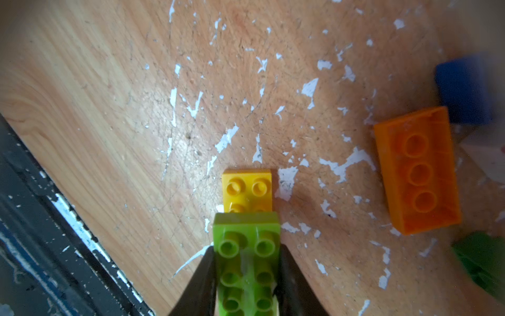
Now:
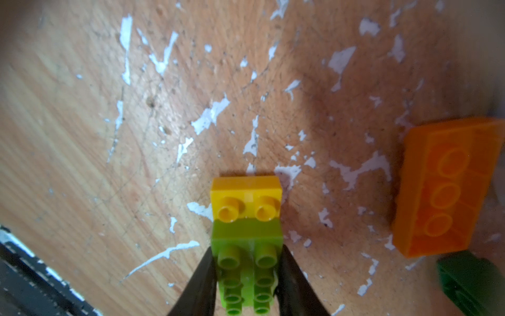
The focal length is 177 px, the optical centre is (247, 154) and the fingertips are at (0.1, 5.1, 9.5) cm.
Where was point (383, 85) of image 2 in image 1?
[345, 98]
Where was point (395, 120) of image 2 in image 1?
[363, 121]
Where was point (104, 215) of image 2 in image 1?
[159, 221]
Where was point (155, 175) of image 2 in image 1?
[193, 186]
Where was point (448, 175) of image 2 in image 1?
[415, 156]
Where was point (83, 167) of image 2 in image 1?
[146, 185]
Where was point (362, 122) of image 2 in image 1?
[337, 127]
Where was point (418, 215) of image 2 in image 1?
[401, 193]
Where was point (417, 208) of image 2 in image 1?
[397, 187]
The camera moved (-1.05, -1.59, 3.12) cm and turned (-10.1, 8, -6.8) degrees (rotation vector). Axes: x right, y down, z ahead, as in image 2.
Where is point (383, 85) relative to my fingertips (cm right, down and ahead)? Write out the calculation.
In image 1: (345, 98)
Lens distortion: small
Corrected for the turn = (345, 98) rotated by (10.1, -8, 6.8) degrees = (328, 78)
Disparity in x = 328 - 383 = -55 px
Pixels from centre = 328 - 247 = 81 px
Depth = (focal length * move right - pixels from centre * move ahead) / disparity = (177 * (-1.05) - 81 * 3.12) / (-55) = (-185.85 - 252.72) / (-55) = -438.57 / (-55) = 8.0 cm
Right of the camera ~ 6.2 cm
Down from the camera ~ -2.9 cm
Offset = (right, down, depth) - fingertips = (6.2, -2.9, 8.0) - (0.1, 5.1, 9.5) = (6.1, -8.0, -1.5) cm
Between the fingers? no
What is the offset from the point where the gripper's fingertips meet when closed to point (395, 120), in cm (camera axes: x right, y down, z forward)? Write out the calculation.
In image 1: (363, 121)
Lens distortion: small
Corrected for the turn = (363, 121) rotated by (10.1, -8, 6.8) degrees = (339, 104)
Disparity in x = 339 - 395 = -56 px
Pixels from centre = 339 - 247 = 92 px
Depth = (focal length * move right - pixels from centre * move ahead) / disparity = (177 * (-1.05) - 92 * 3.12) / (-56) = (-185.85 - 287.04) / (-56) = -472.89 / (-56) = 8.4 cm
Right of the camera = (x - centre x) * depth / focal length = (395 - 247) * 8.4 / 177 = 7.0 cm
Down from the camera = (y - centre y) * depth / focal length = (120 - 154) * 8.4 / 177 = -1.6 cm
Offset = (right, down, depth) - fingertips = (7.0, -1.6, 8.4) - (0.1, 5.1, 9.5) = (6.9, -6.7, -1.1) cm
Between the fingers? no
